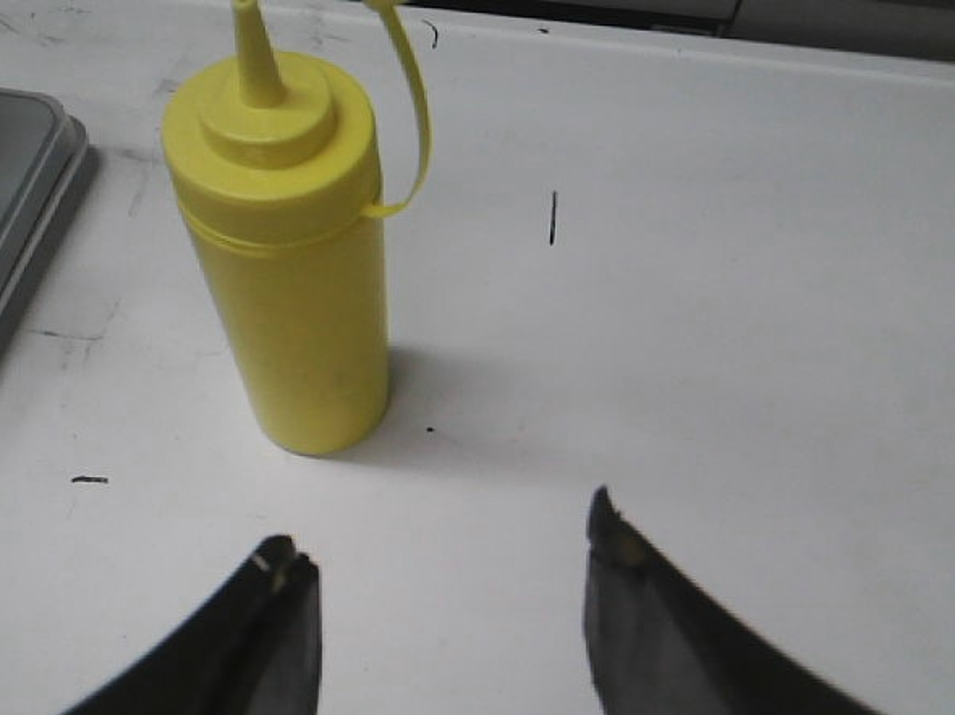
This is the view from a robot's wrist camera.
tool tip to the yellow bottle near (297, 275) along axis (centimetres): 13.7
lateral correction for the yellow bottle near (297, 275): left
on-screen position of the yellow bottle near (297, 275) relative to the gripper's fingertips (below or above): above
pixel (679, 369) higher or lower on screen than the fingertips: higher
